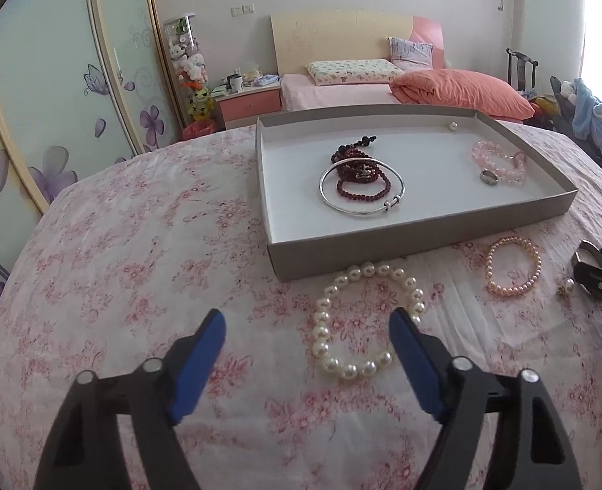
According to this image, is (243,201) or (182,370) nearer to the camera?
(182,370)

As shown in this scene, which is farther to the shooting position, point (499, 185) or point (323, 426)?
point (499, 185)

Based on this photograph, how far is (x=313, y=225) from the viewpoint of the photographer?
192mm

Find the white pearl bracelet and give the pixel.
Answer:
(368, 320)

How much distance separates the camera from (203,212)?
0.219m

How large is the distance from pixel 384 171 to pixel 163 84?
2069mm

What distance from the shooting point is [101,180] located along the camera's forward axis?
31.6 centimetres

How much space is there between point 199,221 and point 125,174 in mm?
214

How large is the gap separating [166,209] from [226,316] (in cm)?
14.1

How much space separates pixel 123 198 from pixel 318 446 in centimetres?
31.8

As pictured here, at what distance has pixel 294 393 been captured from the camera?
11.5 centimetres

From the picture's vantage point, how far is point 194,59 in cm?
141.7

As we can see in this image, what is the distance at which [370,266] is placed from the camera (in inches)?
6.13

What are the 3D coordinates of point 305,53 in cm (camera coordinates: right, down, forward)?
(2.0, -147.4, 159.9)

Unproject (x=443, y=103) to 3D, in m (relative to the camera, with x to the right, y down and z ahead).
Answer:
(0.618, -0.618, 0.884)

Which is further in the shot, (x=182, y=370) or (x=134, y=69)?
(x=134, y=69)

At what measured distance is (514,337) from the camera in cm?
11.3

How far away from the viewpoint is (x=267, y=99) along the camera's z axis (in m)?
1.605
